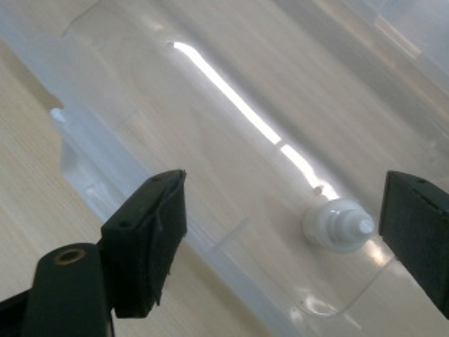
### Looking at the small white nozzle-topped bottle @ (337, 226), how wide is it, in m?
0.042 m.

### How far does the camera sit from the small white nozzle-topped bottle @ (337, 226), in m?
0.219 m.

